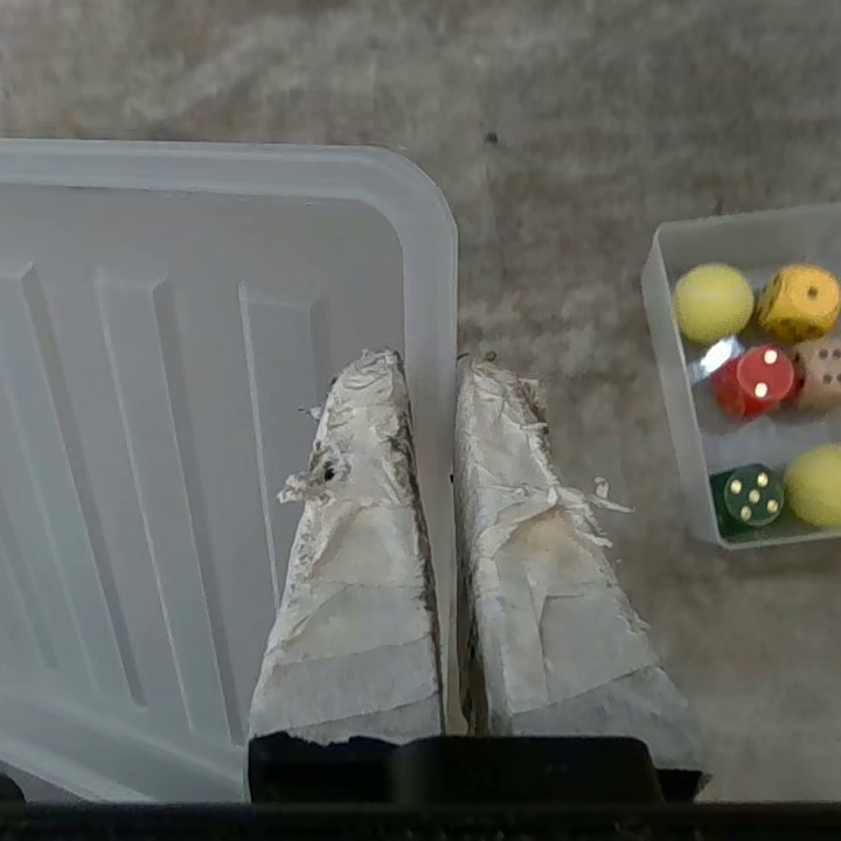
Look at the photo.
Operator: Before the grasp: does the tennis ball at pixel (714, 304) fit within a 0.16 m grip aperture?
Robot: Yes
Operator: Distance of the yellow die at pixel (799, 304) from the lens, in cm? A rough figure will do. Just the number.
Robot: 62
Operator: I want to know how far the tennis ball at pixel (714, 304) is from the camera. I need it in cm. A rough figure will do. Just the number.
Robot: 62
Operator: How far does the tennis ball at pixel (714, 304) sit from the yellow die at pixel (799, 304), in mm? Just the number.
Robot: 72
